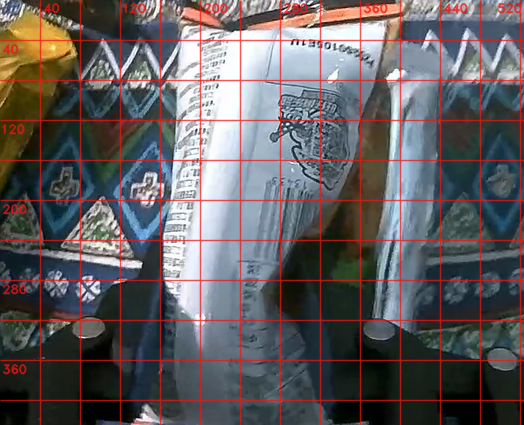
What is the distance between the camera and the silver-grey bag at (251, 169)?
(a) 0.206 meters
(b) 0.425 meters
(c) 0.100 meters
c
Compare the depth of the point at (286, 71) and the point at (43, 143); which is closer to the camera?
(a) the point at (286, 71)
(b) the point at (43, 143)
a
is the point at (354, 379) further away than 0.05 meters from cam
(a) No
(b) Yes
b
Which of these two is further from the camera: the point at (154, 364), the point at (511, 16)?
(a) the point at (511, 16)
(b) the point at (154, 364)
a
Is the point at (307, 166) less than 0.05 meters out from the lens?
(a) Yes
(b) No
b
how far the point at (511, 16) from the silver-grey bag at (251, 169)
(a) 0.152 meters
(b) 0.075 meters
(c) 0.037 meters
a
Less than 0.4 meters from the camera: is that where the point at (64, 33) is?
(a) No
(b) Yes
b
